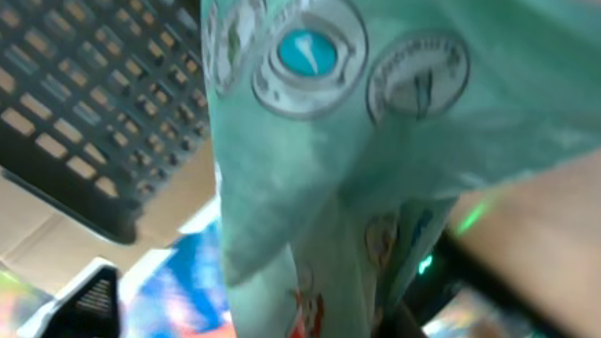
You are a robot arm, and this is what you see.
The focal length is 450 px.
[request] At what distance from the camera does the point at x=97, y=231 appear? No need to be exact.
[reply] 49 cm
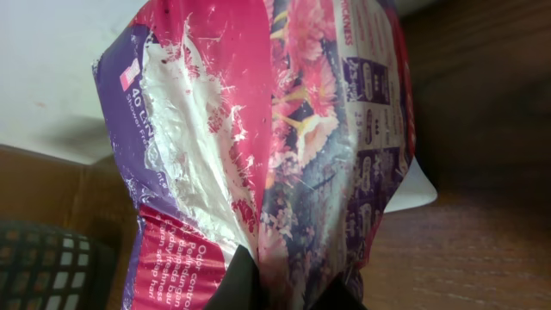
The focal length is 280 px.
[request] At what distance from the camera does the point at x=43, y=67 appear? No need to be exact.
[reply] 35 cm
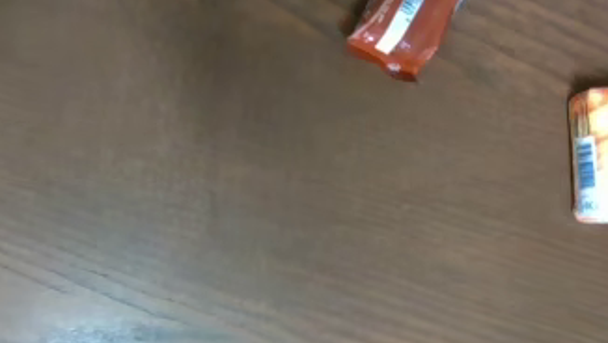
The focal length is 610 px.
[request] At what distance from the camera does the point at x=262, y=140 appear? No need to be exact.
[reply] 35 cm
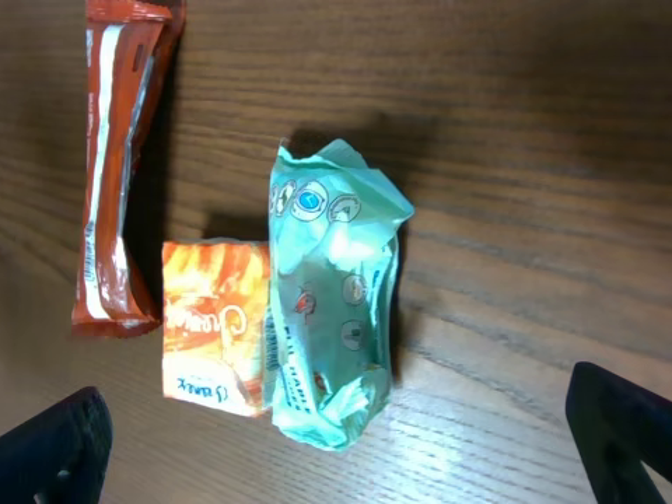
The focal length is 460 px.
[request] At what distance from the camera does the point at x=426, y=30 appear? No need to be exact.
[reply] 17 cm
